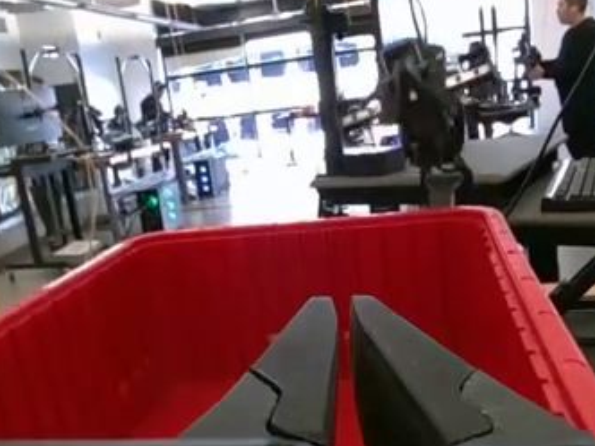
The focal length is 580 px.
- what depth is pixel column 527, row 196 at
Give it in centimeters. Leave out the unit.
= 120.6
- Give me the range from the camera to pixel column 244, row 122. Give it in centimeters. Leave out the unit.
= 542.7
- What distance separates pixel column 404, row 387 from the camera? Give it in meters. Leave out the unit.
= 0.072
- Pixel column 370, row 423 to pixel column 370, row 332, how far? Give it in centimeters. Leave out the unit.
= 1.3
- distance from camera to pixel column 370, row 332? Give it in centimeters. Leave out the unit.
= 8.8
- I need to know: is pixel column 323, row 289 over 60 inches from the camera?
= no
